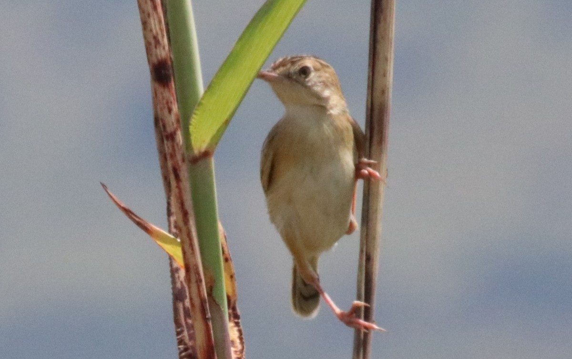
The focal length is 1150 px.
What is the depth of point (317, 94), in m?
0.414
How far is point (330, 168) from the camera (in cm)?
39.0
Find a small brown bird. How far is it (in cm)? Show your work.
Location: (312, 174)
Endpoints: (303, 55), (315, 314)
Apparent span = √((315 - 303)² + (314 - 55)²) = 259 px
True span ≈ 9.2 cm
Distance from the camera = focal length × true span / apparent span = 1150 × 9.2 / 259 = 40.8 cm
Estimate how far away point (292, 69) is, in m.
0.416
